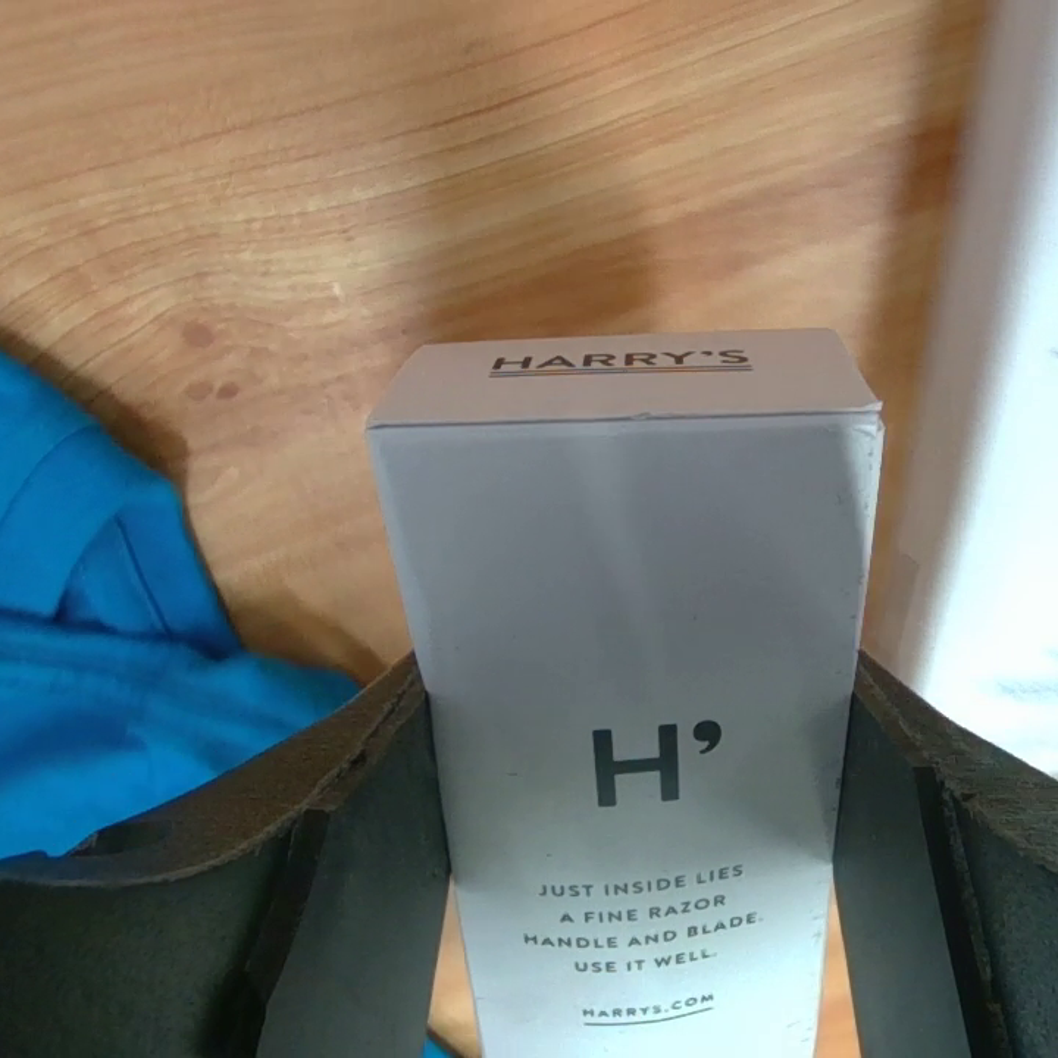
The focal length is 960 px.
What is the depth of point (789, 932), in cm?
13.6
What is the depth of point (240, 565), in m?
0.195
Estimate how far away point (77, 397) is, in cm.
17.7
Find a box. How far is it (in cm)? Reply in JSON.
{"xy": [631, 475], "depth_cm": 9.9}
